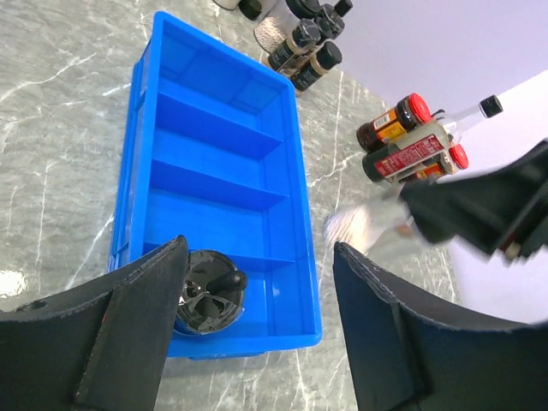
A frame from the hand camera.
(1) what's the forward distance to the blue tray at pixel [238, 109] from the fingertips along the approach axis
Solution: roughly 34.8 cm
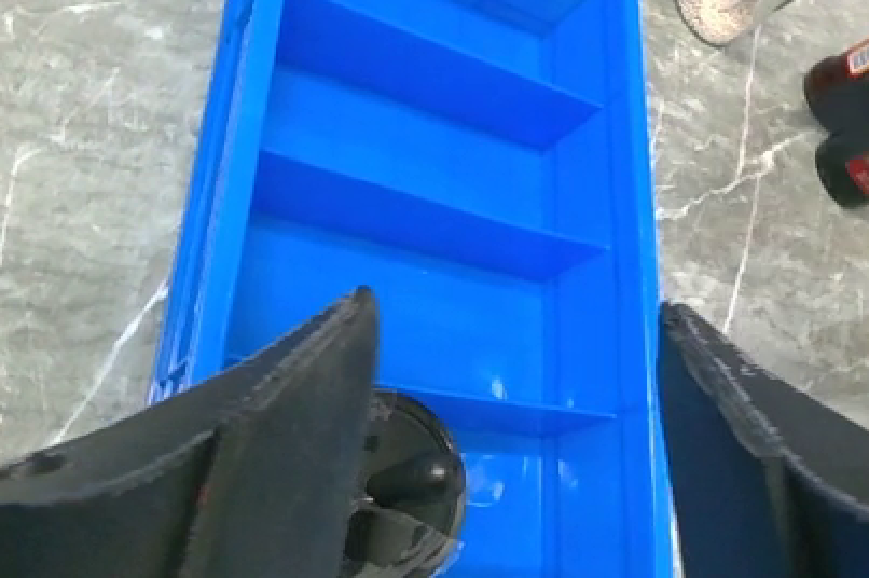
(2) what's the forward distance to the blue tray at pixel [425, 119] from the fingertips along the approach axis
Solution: roughly 24.5 cm
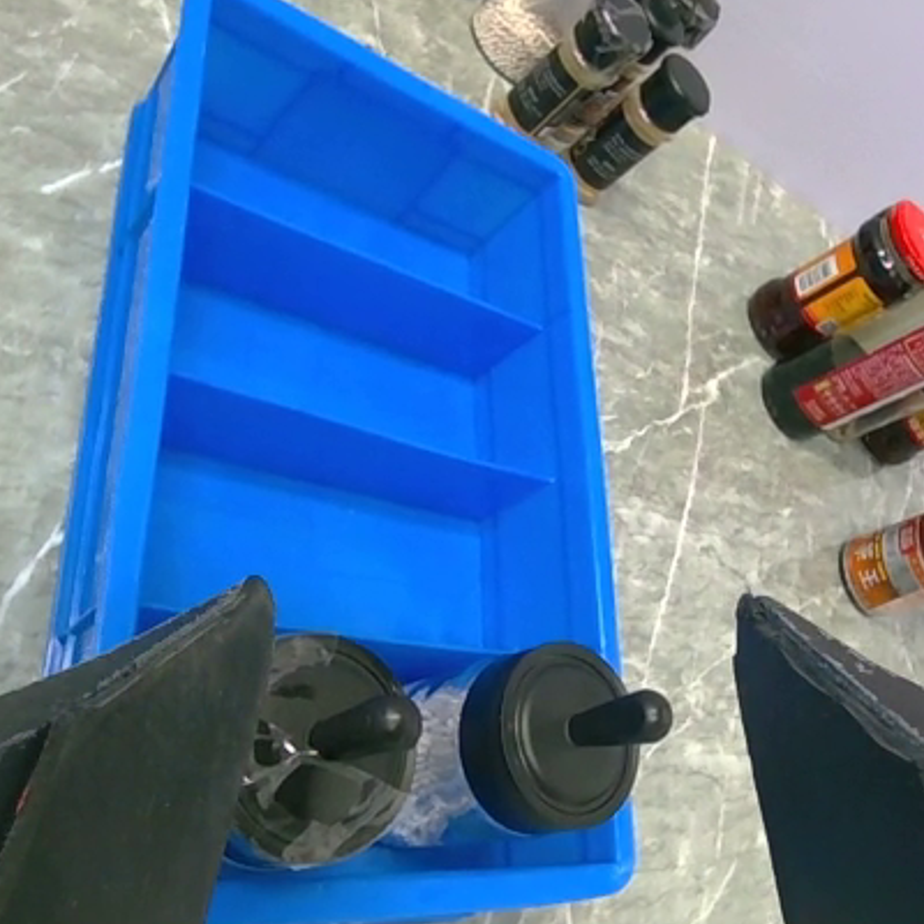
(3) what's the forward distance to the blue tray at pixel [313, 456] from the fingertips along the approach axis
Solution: roughly 16.9 cm
